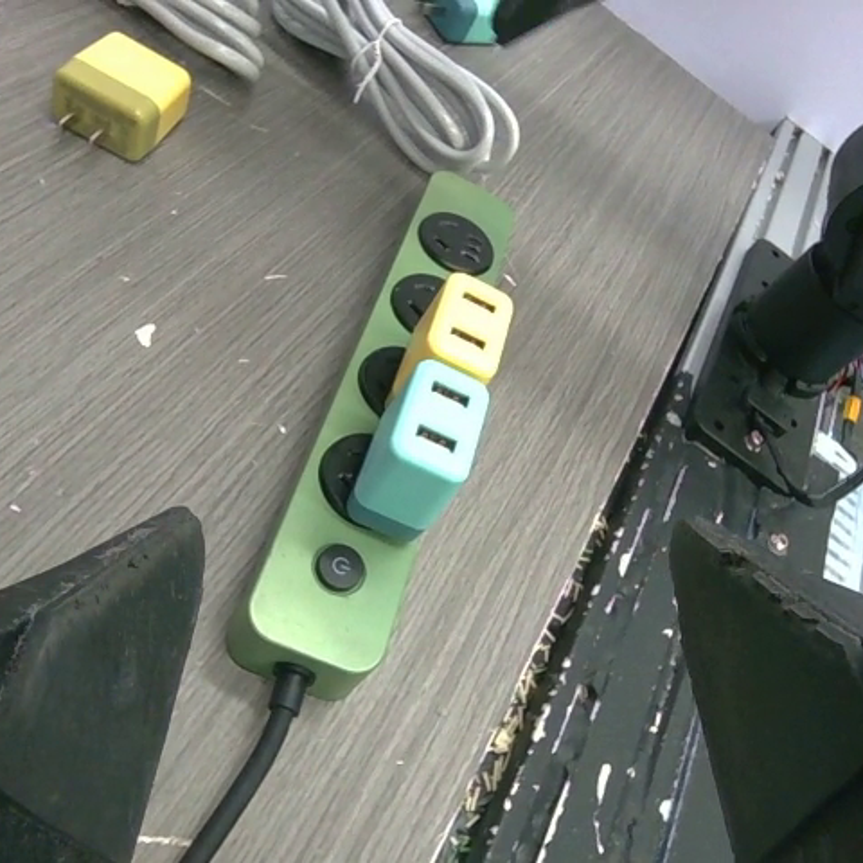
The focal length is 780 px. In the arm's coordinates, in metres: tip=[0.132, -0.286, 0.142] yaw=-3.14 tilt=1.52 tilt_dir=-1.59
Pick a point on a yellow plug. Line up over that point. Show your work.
Yellow plug: at (464, 329)
Going straight down, the gripper lands at: (293, 700)
Offset right in the image ≈ 0.028 m
Offset up in the image ≈ 0.107 m
Image right, in the arm's axes = (cos(yaw), sin(yaw)) = (cos(-3.14), sin(-3.14)) = (-1.000, -0.002)
Image up, in the arm's axes = (-sin(yaw), cos(yaw)) = (0.002, -1.000)
Move = offset right × image right + offset up × image up = 0.028 × (-1.000, -0.002) + 0.107 × (0.002, -1.000) = (-0.028, -0.107) m
New position = tip + move = (0.132, -0.286) + (-0.028, -0.107) = (0.104, -0.393) m
Length of the move = √((-0.028)² + (-0.107)²) = 0.111 m
Lined up before moving (within 0.02 m)? 0.111 ≥ 0.02, so no
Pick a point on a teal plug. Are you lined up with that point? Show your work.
Teal plug: at (423, 450)
Going straight down, the gripper lands at: (293, 700)
Offset right in the image ≈ 0.015 m
Offset up in the image ≈ 0.055 m
Image right, in the arm's axes = (cos(yaw), sin(yaw)) = (cos(-3.14), sin(-3.14)) = (-1.000, -0.002)
Image up, in the arm's axes = (-sin(yaw), cos(yaw)) = (0.002, -1.000)
Move = offset right × image right + offset up × image up = 0.015 × (-1.000, -0.002) + 0.055 × (0.002, -1.000) = (-0.015, -0.055) m
New position = tip + move = (0.132, -0.286) + (-0.015, -0.055) = (0.117, -0.341) m
Length of the move = √((-0.015)² + (-0.055)²) = 0.057 m
Lined up (within 0.02 m)? 0.057 ≥ 0.02, so no
